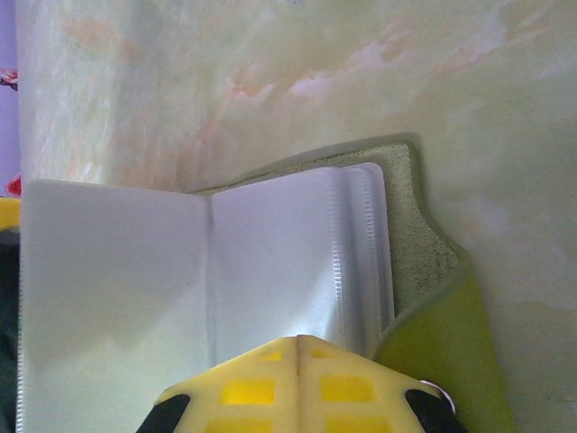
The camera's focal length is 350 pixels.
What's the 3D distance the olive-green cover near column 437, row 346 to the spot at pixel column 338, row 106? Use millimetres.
71 millimetres.
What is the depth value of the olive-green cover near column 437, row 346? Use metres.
0.079 metres.
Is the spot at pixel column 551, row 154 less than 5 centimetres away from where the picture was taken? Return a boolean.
False
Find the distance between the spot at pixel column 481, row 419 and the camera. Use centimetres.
7.4 centimetres.
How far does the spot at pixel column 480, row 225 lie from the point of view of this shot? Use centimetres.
7.9 centimetres.
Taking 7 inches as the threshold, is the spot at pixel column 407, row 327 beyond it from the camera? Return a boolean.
False
